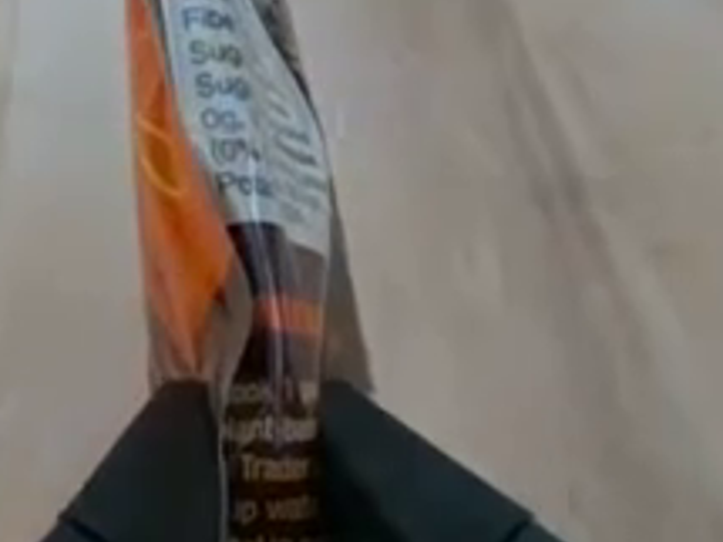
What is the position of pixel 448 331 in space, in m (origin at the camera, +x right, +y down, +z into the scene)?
(0.015, 0.011, 0.211)

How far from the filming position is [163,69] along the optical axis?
10.5 centimetres

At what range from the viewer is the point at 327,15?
28.0 centimetres

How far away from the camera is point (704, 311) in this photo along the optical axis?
22.2cm

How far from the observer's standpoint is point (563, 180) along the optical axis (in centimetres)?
24.4

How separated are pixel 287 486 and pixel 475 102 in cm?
18.2

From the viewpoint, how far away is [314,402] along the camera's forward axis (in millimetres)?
94

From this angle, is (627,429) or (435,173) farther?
(435,173)

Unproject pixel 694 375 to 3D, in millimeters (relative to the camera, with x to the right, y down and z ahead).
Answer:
(59, 19, 211)

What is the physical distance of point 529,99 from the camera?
0.263 meters

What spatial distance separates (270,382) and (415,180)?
15.1 cm

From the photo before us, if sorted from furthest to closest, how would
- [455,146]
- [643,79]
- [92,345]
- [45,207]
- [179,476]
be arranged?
1. [643,79]
2. [455,146]
3. [45,207]
4. [92,345]
5. [179,476]

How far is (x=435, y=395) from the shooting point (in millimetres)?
201

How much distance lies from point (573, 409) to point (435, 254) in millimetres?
42

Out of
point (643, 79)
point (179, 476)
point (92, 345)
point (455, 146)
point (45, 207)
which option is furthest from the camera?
point (643, 79)

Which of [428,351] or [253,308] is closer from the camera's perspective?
[253,308]

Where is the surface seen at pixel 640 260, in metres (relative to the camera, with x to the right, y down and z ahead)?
(0.054, -0.002, 0.230)

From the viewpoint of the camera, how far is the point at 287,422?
92 millimetres

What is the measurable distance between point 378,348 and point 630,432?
0.149ft

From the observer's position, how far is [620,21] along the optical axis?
0.288 meters

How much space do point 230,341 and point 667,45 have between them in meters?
0.215

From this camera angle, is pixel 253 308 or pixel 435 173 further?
pixel 435 173

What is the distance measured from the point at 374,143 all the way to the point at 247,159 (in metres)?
0.147
